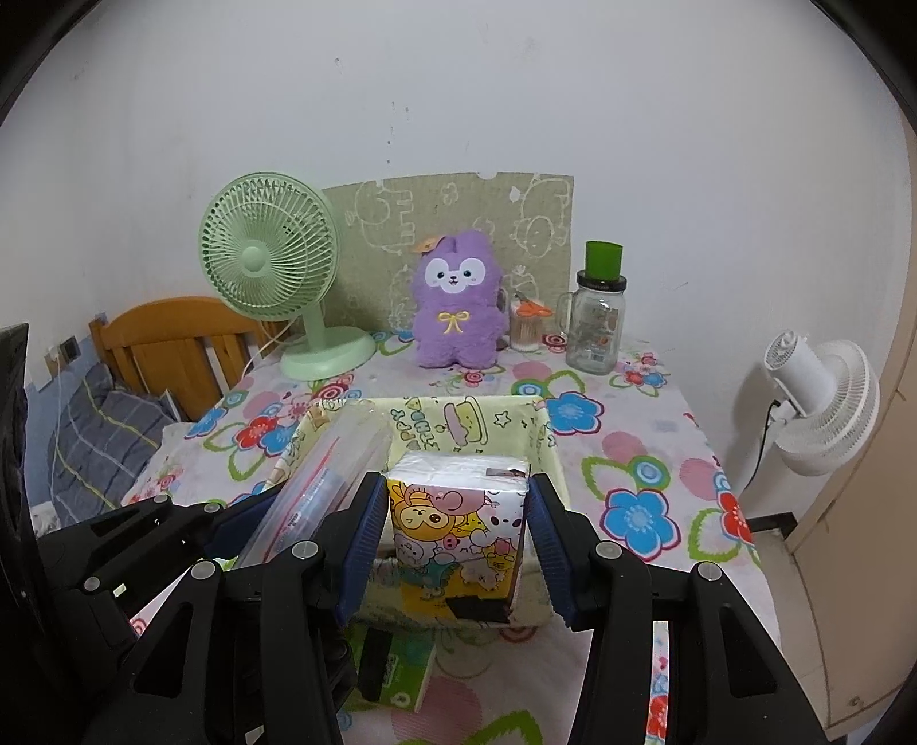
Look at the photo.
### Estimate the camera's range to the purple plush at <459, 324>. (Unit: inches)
The distance from the camera to the purple plush at <459, 324> is 19.6 in.

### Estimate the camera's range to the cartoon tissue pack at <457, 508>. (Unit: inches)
The distance from the camera to the cartoon tissue pack at <457, 508> is 4.6 in.

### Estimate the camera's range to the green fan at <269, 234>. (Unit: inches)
The distance from the camera to the green fan at <269, 234> is 14.3 in.

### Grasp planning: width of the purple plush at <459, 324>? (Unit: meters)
Side to side, the width of the purple plush at <459, 324> is about 0.119 m.

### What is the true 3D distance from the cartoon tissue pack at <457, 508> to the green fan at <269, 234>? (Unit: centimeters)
The segment joining the cartoon tissue pack at <457, 508> and the green fan at <269, 234> has a length of 41.3 cm.

